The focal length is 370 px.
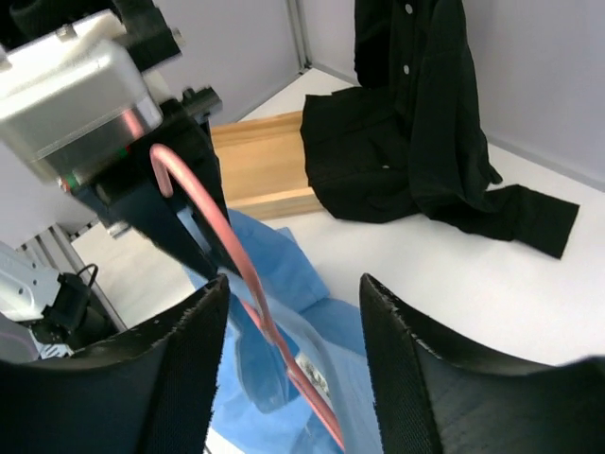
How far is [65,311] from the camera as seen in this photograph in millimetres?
498

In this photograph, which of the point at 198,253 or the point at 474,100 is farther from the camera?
the point at 474,100

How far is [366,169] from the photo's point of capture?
2.241 ft

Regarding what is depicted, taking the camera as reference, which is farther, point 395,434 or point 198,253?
point 198,253

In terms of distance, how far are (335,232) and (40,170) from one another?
0.564 m

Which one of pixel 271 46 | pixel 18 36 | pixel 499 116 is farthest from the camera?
pixel 271 46

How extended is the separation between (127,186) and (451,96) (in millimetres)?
316

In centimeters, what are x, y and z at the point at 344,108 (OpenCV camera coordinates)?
(8.8, -25.4, 77.0)

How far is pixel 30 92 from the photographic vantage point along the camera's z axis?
0.096m

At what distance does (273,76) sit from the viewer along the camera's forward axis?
3.182 feet

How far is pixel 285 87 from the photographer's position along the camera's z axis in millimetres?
932

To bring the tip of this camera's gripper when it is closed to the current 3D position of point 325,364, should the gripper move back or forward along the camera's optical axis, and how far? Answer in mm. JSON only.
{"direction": "forward", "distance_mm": 30}

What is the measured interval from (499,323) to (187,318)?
1.747 ft

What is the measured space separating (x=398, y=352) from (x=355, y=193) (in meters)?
0.558

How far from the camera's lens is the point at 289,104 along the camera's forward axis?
88.9cm

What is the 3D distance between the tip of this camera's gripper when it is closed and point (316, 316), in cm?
42.3

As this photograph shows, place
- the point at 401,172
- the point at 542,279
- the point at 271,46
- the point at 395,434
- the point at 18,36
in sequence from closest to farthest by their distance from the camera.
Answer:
the point at 395,434 < the point at 18,36 < the point at 542,279 < the point at 401,172 < the point at 271,46

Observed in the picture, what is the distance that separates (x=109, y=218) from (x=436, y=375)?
0.620ft

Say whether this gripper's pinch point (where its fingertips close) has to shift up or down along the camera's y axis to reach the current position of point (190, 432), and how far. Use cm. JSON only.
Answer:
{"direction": "down", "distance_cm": 3.3}

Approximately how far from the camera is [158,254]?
69.0 centimetres

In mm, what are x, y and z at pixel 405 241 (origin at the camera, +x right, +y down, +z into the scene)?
(172, 19, 620)

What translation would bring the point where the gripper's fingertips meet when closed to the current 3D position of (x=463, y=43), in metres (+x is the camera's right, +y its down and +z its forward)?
(0.147, -0.186, 0.177)

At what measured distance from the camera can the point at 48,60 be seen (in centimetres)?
10.0

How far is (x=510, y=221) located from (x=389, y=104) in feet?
1.099

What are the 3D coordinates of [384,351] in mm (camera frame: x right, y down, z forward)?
(24, 35, 107)

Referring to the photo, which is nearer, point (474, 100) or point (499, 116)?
point (474, 100)

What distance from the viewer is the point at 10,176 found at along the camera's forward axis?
0.675 meters
